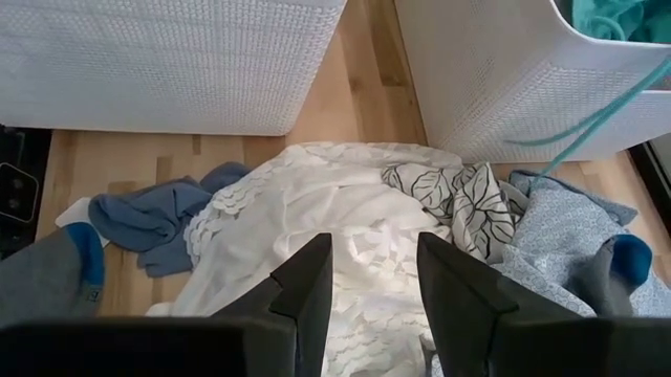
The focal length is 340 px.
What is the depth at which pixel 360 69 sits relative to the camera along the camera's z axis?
446 millimetres

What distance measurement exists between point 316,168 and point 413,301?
0.169 metres

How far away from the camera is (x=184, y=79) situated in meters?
0.261

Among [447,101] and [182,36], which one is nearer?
[182,36]

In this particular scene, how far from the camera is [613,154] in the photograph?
1.556 ft

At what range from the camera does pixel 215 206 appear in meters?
0.318

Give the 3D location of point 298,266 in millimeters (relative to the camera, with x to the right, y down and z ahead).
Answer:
(-9, 18, 79)

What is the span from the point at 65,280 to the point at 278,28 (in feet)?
0.840

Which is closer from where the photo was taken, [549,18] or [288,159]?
[549,18]

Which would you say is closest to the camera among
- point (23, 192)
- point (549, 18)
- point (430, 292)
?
point (430, 292)

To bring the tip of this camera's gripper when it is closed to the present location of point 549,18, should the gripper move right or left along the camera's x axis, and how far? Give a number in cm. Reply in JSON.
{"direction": "right", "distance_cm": 12.4}

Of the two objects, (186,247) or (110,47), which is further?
(186,247)

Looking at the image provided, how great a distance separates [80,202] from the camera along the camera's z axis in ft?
1.027

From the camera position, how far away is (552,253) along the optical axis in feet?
0.934

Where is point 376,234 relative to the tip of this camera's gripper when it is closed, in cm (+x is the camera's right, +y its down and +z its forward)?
(1.9, 1.4, 14.5)

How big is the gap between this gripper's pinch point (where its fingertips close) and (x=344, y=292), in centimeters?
13.6

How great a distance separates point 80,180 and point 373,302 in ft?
0.991

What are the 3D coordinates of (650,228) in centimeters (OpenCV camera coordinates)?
(40.6, 5.0, 43.6)

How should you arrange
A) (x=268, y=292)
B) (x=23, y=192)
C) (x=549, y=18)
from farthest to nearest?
(x=23, y=192) → (x=549, y=18) → (x=268, y=292)

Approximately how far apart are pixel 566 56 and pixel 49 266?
1.351ft

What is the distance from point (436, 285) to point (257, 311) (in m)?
0.047

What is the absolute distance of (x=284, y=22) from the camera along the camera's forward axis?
21.4 cm

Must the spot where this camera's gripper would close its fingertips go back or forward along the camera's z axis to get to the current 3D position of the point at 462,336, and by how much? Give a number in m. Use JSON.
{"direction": "back", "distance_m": 0.037}

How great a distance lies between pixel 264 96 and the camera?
0.954 feet

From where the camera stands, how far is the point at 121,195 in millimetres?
323

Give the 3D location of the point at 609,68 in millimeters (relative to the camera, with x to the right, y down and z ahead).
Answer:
(191, -86, 236)

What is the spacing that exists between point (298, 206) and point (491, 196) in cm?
18.5
